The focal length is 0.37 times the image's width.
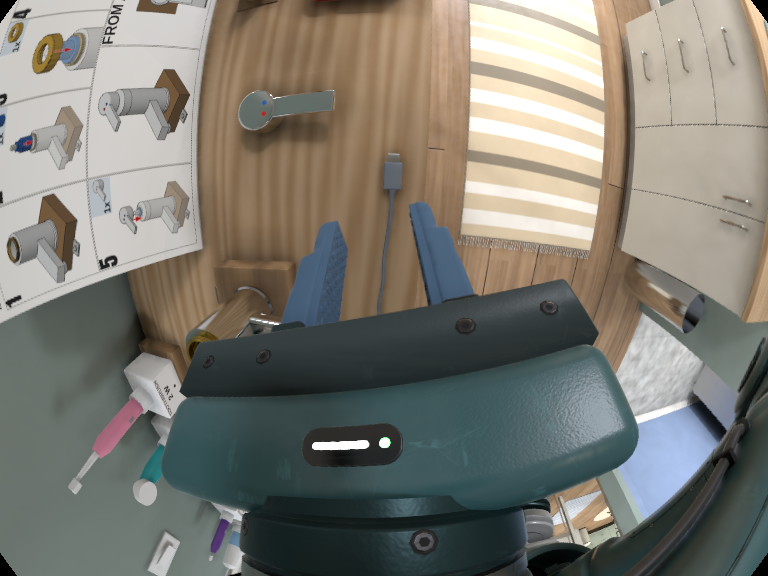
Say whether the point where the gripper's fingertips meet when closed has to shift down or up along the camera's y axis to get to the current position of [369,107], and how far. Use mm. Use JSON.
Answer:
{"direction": "up", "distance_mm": 150}

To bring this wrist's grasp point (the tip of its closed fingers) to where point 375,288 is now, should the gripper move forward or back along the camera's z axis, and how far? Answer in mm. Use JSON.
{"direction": "forward", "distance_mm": 169}

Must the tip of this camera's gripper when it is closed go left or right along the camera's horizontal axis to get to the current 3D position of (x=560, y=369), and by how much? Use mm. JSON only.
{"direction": "right", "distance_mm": 38}

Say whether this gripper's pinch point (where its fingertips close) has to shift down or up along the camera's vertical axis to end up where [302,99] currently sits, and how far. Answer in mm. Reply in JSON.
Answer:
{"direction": "up", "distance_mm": 146}

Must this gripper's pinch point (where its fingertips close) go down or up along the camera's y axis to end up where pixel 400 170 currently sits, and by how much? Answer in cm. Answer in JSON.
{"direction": "up", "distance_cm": 8.2}

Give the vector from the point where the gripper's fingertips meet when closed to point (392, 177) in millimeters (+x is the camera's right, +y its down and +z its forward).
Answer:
(12, -76, 112)

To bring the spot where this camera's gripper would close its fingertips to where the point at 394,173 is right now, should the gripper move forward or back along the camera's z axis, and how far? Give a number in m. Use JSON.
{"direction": "forward", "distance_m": 0.111}

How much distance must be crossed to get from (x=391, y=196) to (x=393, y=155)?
42 millimetres

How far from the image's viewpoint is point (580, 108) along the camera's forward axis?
33.97 inches

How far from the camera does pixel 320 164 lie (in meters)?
0.268

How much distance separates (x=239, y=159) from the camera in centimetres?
26.7

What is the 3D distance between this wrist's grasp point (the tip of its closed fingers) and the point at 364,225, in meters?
0.147

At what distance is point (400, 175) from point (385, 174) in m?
0.015

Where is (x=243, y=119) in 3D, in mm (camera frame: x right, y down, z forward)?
(-144, -172, 226)

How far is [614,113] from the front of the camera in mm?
842

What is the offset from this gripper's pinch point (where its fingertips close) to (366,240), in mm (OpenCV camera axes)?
(-15, -18, 148)

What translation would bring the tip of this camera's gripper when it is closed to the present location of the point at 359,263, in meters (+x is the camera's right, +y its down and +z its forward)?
(-0.023, 0.006, 0.158)

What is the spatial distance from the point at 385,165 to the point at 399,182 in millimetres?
22

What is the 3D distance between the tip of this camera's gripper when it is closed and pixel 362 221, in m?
0.147

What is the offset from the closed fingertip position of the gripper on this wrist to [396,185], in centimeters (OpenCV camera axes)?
(1.6, -6.8, 11.5)
